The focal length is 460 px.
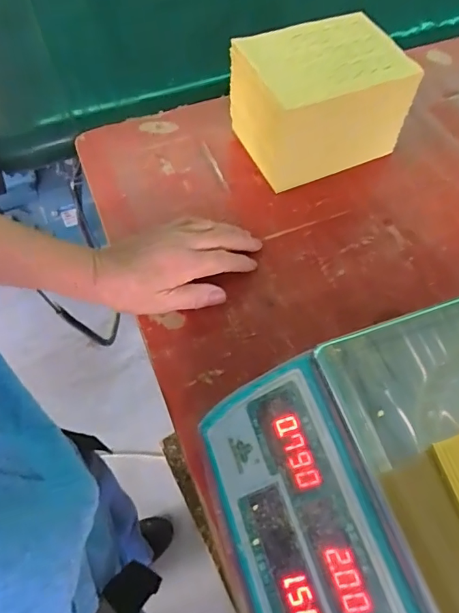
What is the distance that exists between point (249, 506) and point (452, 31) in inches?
29.45

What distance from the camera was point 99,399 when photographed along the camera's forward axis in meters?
1.273

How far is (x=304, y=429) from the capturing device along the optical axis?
326mm

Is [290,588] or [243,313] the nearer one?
[290,588]

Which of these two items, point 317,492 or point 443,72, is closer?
point 317,492

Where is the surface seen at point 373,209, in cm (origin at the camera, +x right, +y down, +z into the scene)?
(16.0, -10.7, 50.6)

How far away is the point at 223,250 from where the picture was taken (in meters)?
0.445

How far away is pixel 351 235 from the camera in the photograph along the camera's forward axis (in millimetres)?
492

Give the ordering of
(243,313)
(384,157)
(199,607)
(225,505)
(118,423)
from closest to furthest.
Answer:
(225,505) → (243,313) → (384,157) → (199,607) → (118,423)

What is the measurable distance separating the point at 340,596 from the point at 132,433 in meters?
1.023

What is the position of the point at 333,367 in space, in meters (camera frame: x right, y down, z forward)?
(0.072, 0.042, 0.321)

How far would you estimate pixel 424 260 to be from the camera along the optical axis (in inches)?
18.91

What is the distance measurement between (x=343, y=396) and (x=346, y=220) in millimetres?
248

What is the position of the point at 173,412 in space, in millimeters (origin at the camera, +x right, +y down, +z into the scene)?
(-48, 91, 408)

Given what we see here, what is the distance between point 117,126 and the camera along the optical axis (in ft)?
1.856

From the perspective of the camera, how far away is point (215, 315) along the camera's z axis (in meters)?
0.445

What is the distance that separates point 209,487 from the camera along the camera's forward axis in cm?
36.4

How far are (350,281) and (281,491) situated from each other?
0.228 meters

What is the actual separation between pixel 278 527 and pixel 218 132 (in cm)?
44.0

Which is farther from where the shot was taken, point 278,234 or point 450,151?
point 450,151

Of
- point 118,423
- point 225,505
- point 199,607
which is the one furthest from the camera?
point 118,423

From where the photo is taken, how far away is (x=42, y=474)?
0.835 feet

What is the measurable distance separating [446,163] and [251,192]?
0.779 feet
